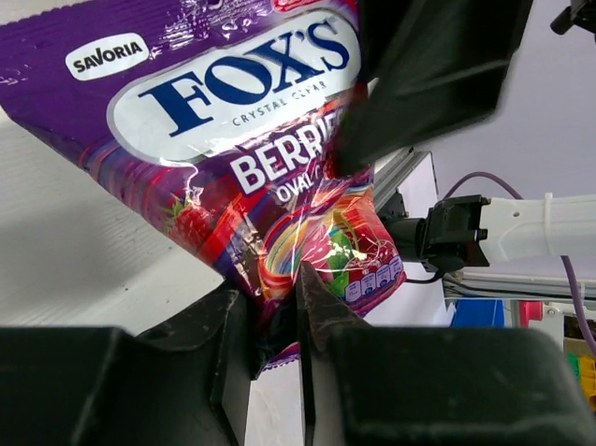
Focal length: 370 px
**Question:** How much more remote from the camera is the spot at pixel (389,170) than the spot at pixel (31,209)?
**Answer:** 40.7 centimeters more distance.

**Question:** What distance separates the packet seen at (241,121) from the camera?
**Answer:** 11.1 centimeters or so.

**Question:** how far is the packet seen at (241,121) from the spot at pixel (31,209) in real life
**Answer:** Around 15.2 centimeters, point to point.

